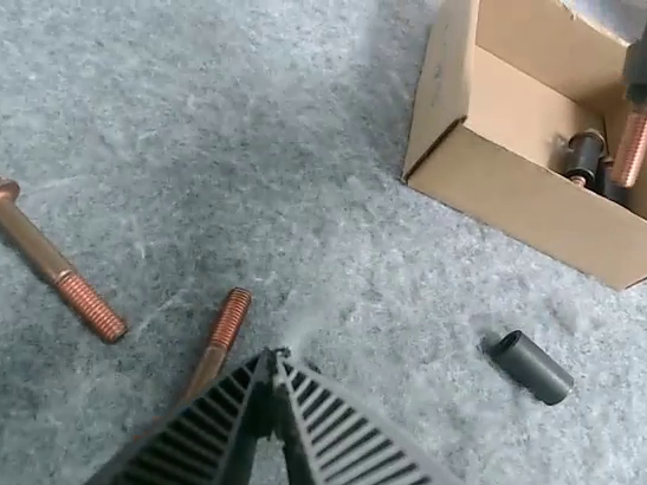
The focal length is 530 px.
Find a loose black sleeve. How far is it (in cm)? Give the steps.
Pixel: (529, 366)
Edges: (517, 383), (544, 353)
Size in the image = √((544 − 517)² + (383 − 353)²) = 40 px
Physical size ≈ 1.8 cm
Distance = focal length × physical size / size in the image = 530 × 1.8 / 40 = 23.9 cm
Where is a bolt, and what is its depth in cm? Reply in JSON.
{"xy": [219, 337], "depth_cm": 19.9}
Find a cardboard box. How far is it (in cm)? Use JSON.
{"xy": [517, 213], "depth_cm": 27.8}
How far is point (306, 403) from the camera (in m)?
0.109
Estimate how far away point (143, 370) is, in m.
0.192
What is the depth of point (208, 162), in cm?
24.2
